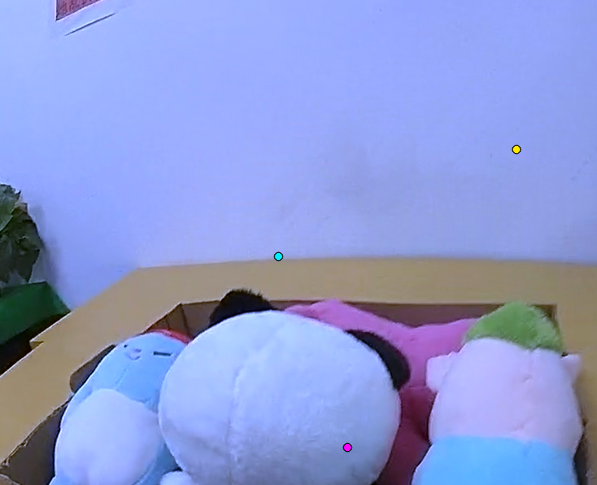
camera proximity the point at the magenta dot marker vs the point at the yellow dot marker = The point at the magenta dot marker.
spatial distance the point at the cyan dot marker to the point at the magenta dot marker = 836 mm.
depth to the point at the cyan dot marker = 1103 mm.
